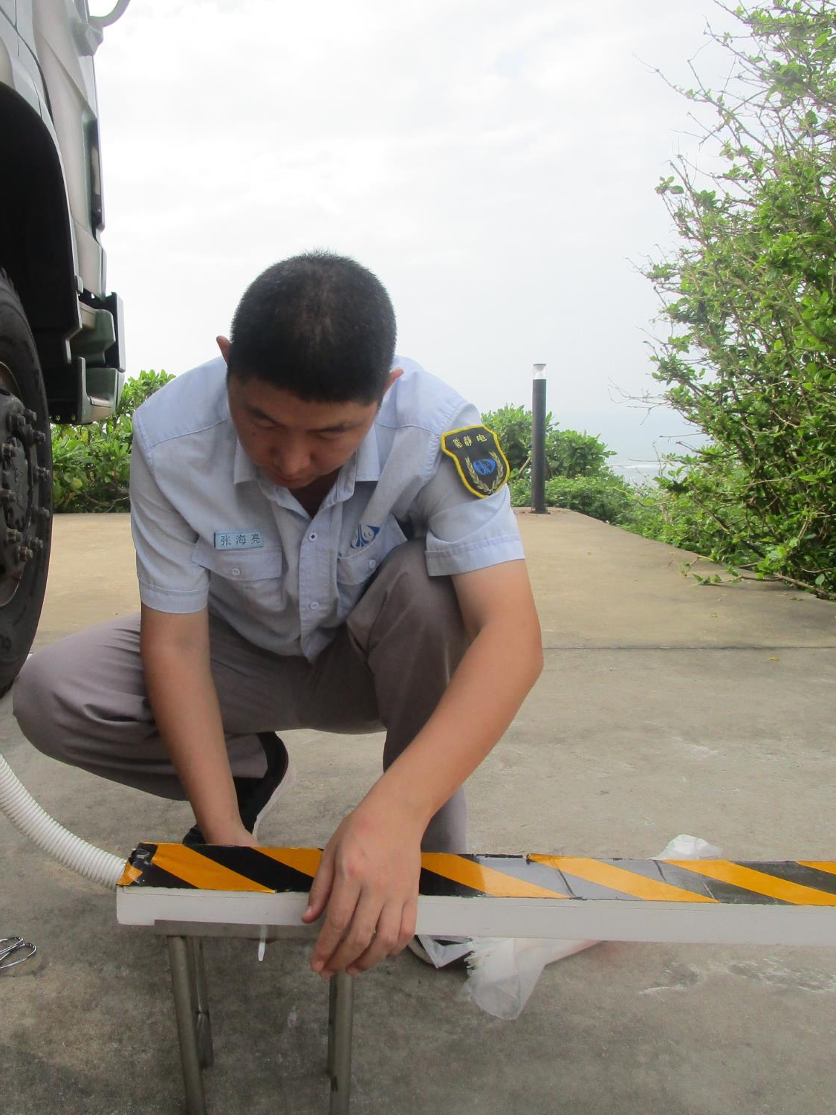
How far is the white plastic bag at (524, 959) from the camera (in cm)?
123.2
